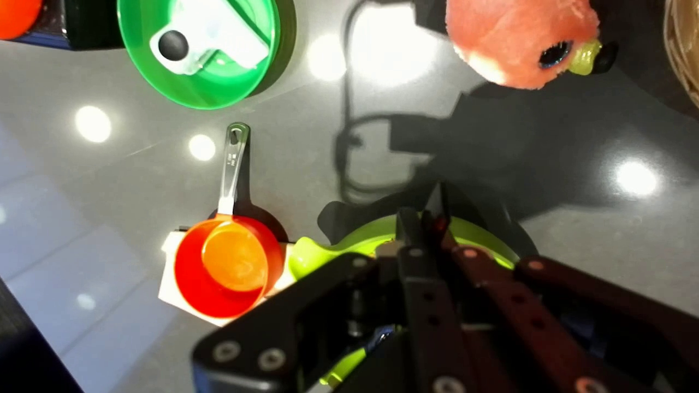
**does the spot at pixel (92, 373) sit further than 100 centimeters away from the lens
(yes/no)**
No.

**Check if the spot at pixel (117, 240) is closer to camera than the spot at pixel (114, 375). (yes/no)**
Yes.

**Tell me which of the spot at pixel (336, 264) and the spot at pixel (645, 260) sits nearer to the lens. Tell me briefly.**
Pretty sure it's the spot at pixel (336, 264).

